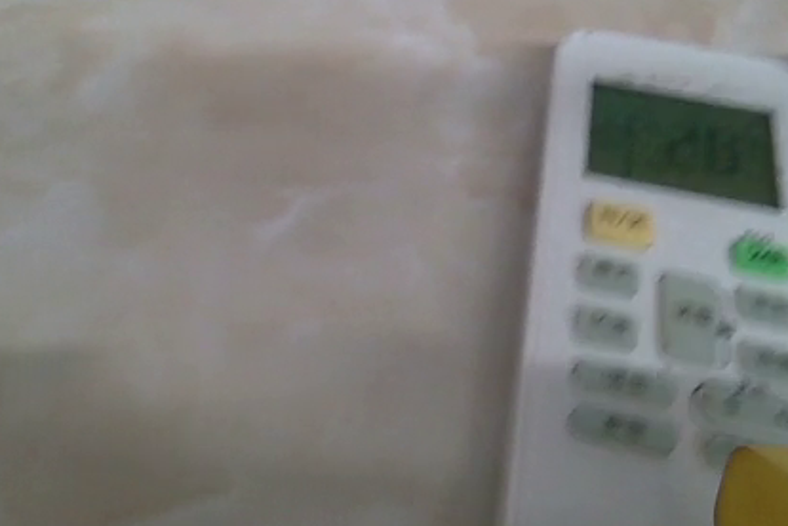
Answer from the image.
Does the white remote control lie on the left-hand or right-hand side of the gripper? Tell me briefly.
=> From what I can see, right.
How far forward must the end effector still travel before its fingertips draw level with the white remote control? Round it. Tell me briefly.
=> Close to 3 cm.
